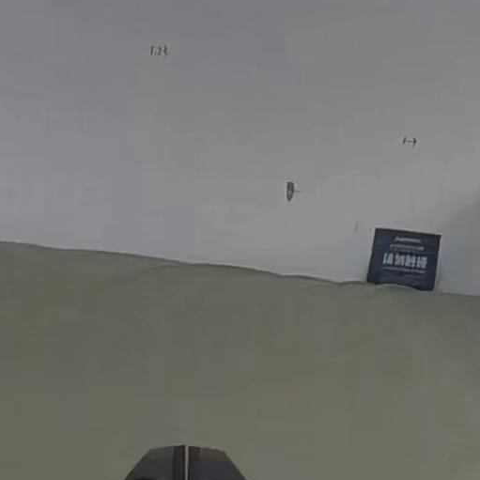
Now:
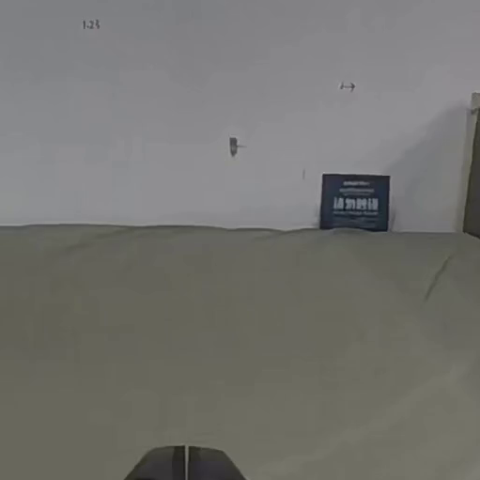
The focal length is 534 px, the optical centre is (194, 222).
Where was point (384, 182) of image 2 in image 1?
[434, 241]
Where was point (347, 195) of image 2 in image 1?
[397, 251]
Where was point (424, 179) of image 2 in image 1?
[473, 242]
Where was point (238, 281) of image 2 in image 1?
[294, 332]
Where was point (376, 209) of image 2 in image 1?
[424, 267]
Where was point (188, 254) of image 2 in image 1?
[240, 297]
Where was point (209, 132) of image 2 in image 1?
[267, 174]
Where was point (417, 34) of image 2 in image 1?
out of view
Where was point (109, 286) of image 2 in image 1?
[163, 325]
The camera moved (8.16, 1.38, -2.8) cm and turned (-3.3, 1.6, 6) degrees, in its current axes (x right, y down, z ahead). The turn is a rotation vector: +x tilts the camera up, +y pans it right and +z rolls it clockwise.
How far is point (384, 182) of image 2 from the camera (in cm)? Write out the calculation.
Same point in image 1: (434, 241)
Lens distortion: too large to triangulate
Estimated depth ≈ 127.1 cm
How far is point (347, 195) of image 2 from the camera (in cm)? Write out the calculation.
Same point in image 1: (397, 251)
Lens distortion: too large to triangulate
Estimated depth ≈ 127.9 cm
